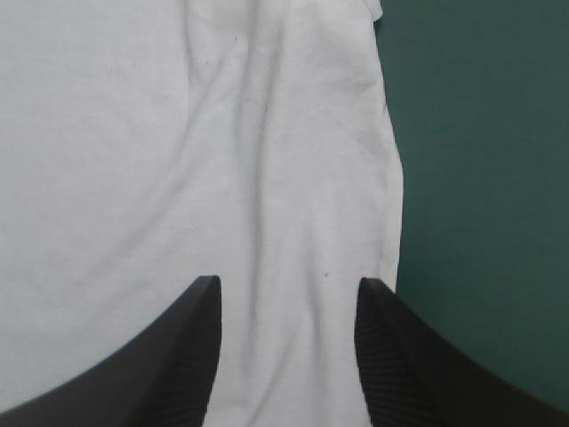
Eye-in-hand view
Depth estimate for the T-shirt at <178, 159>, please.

286 mm

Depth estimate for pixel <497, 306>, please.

247 mm

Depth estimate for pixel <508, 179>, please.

250 mm

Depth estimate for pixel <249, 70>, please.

282 mm

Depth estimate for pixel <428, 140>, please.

259 mm

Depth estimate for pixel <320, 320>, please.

264 mm

